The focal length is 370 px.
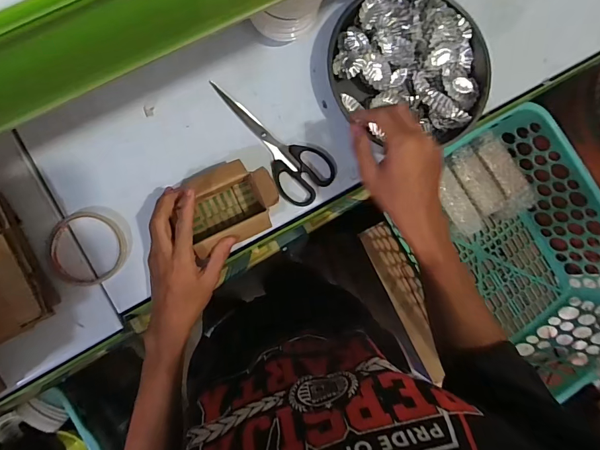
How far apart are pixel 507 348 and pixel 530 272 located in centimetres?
43.4

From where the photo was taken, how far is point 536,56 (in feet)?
1.808

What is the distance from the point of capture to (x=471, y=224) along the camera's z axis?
0.686 m

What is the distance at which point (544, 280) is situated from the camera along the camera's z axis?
78.2 centimetres

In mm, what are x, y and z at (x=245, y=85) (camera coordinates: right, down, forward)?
(-72, -183, 477)

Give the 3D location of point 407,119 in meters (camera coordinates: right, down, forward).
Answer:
(0.106, -0.105, 0.370)

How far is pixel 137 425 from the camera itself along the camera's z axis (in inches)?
15.57

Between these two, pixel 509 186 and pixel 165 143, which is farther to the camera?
pixel 509 186

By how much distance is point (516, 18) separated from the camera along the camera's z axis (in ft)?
1.802

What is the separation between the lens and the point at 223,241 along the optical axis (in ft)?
1.357

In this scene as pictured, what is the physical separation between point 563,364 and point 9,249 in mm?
865

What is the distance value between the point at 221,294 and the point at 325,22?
1.180 meters

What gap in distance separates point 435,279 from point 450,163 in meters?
0.352

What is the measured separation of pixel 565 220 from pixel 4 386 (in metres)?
0.917

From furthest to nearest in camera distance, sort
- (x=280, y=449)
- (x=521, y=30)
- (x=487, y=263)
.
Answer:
(x=487, y=263) > (x=521, y=30) > (x=280, y=449)

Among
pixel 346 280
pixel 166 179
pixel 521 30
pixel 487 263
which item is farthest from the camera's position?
pixel 346 280

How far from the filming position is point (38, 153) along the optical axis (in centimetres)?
42.2

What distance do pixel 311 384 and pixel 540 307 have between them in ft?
2.101

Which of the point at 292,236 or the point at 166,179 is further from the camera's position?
the point at 292,236

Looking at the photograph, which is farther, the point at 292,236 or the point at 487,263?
the point at 487,263

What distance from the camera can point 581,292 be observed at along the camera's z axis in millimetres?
761

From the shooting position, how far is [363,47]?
47.8 cm

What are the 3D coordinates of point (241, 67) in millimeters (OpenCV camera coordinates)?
(-78, -208, 480)
